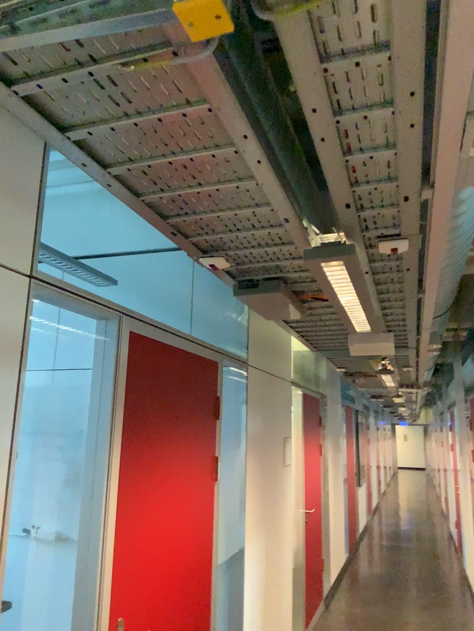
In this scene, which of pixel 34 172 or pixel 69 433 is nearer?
pixel 34 172

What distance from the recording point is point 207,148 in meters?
1.10

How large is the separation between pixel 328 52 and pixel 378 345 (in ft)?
7.84

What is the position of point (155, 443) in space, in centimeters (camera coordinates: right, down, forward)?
(-31, 52, 202)

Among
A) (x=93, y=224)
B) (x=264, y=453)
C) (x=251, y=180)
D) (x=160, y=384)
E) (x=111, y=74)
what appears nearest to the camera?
(x=111, y=74)

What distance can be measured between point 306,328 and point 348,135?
2079 mm

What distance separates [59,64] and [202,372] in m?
1.86

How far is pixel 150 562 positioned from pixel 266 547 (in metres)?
1.77

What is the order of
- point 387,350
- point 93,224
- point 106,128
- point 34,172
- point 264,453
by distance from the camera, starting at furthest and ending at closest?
point 93,224 → point 264,453 → point 387,350 → point 34,172 → point 106,128

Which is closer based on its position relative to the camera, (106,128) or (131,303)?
(106,128)

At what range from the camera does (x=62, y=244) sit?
3844 millimetres

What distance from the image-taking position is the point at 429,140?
105cm

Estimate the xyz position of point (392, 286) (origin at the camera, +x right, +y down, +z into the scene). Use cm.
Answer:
(60, -9, 202)

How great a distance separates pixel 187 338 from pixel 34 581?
2168mm

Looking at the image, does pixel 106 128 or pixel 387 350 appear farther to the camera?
pixel 387 350

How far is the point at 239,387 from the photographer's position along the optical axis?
3.13 metres

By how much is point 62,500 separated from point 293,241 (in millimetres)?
2758

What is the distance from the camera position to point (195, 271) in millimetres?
3529

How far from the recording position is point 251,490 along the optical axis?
10.6 feet

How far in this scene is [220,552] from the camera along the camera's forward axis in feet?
8.73

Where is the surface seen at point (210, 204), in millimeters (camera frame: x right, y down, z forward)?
(-68, -271, 1367)

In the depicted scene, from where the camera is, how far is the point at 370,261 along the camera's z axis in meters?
1.76

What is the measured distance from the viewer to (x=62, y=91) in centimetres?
91
